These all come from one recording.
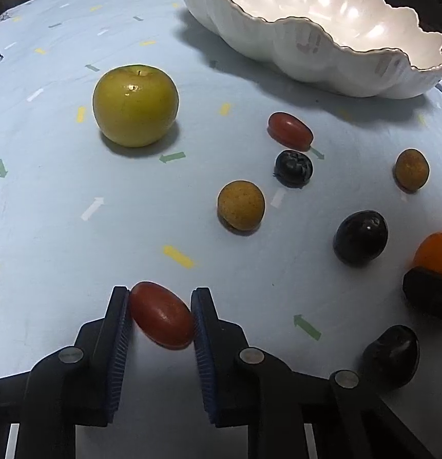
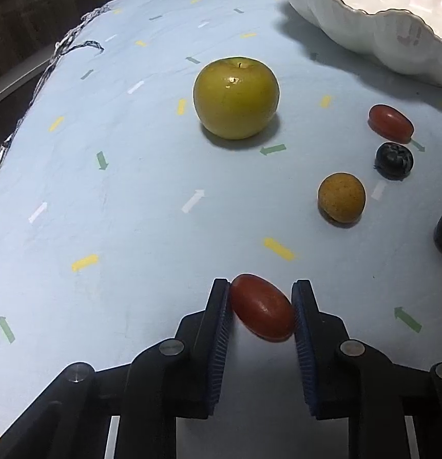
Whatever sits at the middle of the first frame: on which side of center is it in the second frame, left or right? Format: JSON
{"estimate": "right"}
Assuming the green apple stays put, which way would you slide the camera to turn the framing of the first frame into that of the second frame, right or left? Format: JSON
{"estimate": "left"}
